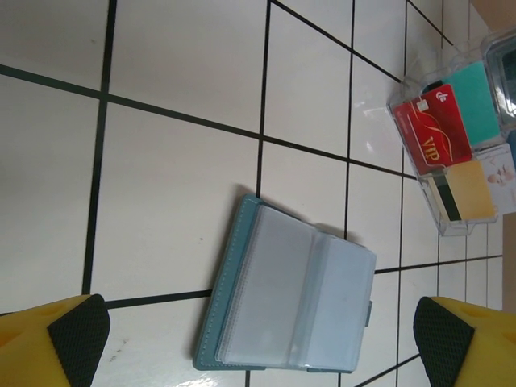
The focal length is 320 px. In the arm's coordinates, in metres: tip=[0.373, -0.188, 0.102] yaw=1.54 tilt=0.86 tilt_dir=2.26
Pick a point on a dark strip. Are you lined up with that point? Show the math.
Dark strip: at (115, 304)
Spot straight below the gripper: (142, 270)
Error right in the image ≈ -0.013 m
Error up in the image ≈ -0.015 m
Image right, in the arm's axes = (cos(yaw), sin(yaw)) = (cos(1.54), sin(1.54)) = (0.031, 1.000)
Image up, in the arm's axes = (-sin(yaw), cos(yaw)) = (-1.000, 0.031)
Move = error right · image right + error up · image up = -0.013 · (0.031, 1.000) + (-0.015) · (-1.000, 0.031) = (0.015, -0.013) m
Goal = tip + move = (0.373, -0.188) + (0.015, -0.013) = (0.388, -0.201) m
Distance to move = √(0.015² + (-0.013)²) = 0.01985 m
Lined up (within 0.02 m)? 0.01985 < 0.02, so yes
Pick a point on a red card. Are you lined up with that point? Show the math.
Red card: at (430, 125)
Spot straight below the gripper: (142, 270)
Error right in the image ≈ 0.279 m
Error up in the image ≈ 0.119 m
Image right, in the arm's axes = (cos(yaw), sin(yaw)) = (cos(1.54), sin(1.54)) = (0.031, 1.000)
Image up, in the arm's axes = (-sin(yaw), cos(yaw)) = (-1.000, 0.031)
Move = error right · image right + error up · image up = 0.279 · (0.031, 1.000) + 0.119 · (-1.000, 0.031) = (-0.110, 0.283) m
Goal = tip + move = (0.373, -0.188) + (-0.110, 0.283) = (0.263, 0.095) m
Distance to move = √((-0.110)² + 0.283²) = 0.304 m
Lined up (within 0.02 m)? 0.304 ≥ 0.02, so no
